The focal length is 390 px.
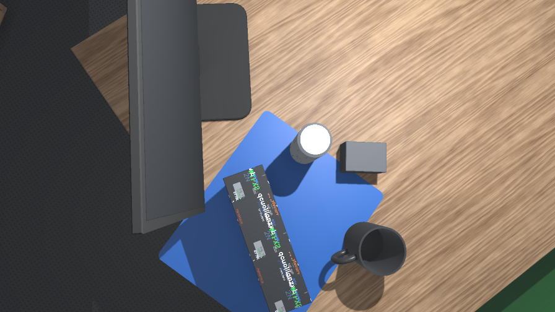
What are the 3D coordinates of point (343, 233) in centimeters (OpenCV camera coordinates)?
(11.9, 14.1, 69.9)

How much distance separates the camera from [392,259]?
635 millimetres

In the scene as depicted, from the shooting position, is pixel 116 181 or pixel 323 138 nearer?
pixel 323 138

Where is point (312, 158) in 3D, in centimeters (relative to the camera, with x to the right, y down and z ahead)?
(5.4, 0.4, 59.9)

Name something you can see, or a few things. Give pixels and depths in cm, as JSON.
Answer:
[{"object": "can", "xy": [311, 143], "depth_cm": 57.6}, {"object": "mug", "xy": [374, 249], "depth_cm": 69.5}, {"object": "box", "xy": [267, 240], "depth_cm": 54.1}, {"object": "monitor", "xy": [178, 99], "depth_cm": 42.3}]

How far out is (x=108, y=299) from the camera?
1.31 metres

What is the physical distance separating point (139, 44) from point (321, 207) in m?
0.49

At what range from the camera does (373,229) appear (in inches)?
23.57

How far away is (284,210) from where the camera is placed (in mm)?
697

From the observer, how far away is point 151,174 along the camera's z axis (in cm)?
29.8

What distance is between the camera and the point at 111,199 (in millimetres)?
1342

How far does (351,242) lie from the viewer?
642mm

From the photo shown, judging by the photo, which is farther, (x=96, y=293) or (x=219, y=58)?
(x=96, y=293)

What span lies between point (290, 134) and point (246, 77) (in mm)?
131

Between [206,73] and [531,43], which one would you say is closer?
[206,73]

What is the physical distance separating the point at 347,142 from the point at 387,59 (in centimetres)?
19.6

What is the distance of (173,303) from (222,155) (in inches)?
33.01

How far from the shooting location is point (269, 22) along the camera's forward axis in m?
0.73
